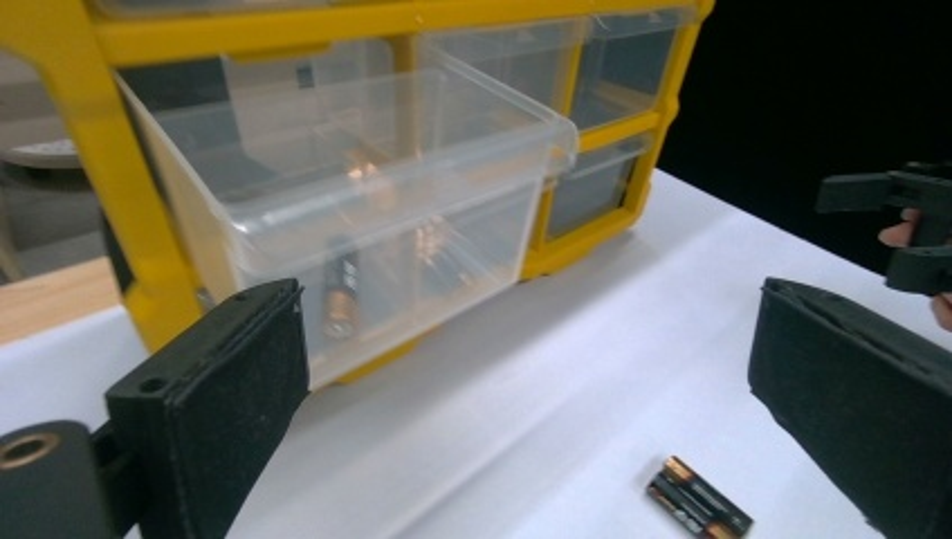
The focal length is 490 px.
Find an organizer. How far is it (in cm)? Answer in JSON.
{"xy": [362, 189], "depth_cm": 12.4}
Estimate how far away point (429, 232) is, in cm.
17.2
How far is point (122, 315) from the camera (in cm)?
33.7
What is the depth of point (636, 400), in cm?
31.9
